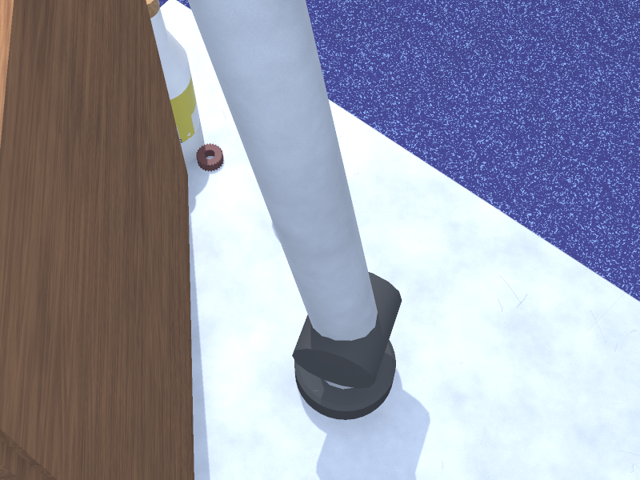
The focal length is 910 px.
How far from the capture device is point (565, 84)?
199.9cm

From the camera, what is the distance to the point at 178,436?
2.407ft

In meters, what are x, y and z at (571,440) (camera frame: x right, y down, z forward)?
(0.232, 0.185, 0.842)

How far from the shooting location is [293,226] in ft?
1.896

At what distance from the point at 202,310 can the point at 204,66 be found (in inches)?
11.85

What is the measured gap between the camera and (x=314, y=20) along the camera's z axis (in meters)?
2.080

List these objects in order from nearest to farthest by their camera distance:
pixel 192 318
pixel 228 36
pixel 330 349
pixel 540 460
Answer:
pixel 228 36, pixel 330 349, pixel 540 460, pixel 192 318

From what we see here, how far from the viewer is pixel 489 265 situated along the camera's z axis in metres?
0.924

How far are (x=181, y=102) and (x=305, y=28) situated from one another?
0.458m

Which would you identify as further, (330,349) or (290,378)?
(290,378)

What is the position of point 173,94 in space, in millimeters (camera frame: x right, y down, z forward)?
(-140, -139, 873)

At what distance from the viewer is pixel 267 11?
16.53 inches

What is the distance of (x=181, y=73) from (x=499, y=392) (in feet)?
1.395

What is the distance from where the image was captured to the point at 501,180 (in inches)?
74.24

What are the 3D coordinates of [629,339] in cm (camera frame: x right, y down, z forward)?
(30.0, 9.7, 88.8)

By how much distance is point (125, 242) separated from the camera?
0.555m

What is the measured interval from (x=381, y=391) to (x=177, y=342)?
191 millimetres

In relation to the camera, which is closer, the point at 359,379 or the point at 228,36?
the point at 228,36

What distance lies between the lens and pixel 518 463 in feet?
2.730

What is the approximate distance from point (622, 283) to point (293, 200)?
4.507 feet

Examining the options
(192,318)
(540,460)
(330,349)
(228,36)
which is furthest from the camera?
(192,318)

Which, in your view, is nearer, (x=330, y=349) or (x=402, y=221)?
(x=330, y=349)

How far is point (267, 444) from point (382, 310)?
0.187 metres
